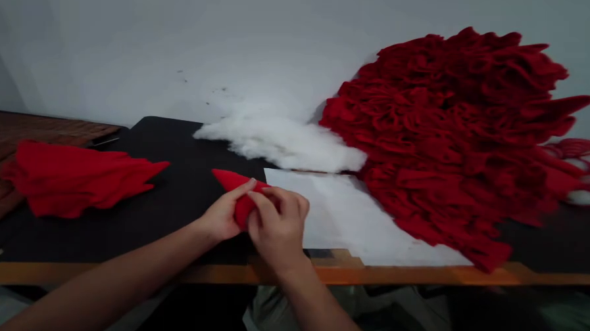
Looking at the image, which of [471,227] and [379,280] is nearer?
[379,280]

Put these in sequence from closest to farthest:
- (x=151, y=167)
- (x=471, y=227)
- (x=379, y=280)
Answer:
1. (x=151, y=167)
2. (x=379, y=280)
3. (x=471, y=227)

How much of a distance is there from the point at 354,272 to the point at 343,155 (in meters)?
0.315

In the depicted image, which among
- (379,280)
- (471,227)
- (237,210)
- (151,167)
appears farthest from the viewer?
(471,227)

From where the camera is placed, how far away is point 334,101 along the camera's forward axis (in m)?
0.669

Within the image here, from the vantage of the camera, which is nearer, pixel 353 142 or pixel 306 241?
pixel 306 241

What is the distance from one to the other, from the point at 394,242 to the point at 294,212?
31.6 centimetres

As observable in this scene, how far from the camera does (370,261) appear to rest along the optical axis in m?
0.423

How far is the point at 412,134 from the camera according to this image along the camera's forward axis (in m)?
0.494

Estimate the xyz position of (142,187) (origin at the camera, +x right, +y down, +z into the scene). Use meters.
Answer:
(-0.278, 0.056, 0.332)

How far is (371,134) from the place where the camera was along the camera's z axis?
563 millimetres

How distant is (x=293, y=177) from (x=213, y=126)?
28.9cm

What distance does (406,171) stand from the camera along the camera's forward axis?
1.753ft

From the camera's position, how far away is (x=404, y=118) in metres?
0.501

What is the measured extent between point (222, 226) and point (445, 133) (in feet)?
1.559

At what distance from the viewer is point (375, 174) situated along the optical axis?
579 mm

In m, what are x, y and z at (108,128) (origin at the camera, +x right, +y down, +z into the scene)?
(-0.495, -0.127, 0.446)

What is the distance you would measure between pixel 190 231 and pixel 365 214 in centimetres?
39.6

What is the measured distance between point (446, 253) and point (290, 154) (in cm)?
40.5

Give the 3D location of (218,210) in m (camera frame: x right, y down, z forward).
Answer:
(-0.108, 0.084, 0.284)

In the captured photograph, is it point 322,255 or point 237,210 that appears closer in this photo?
point 237,210

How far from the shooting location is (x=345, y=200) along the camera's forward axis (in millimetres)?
556

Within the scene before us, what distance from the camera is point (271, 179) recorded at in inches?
20.71
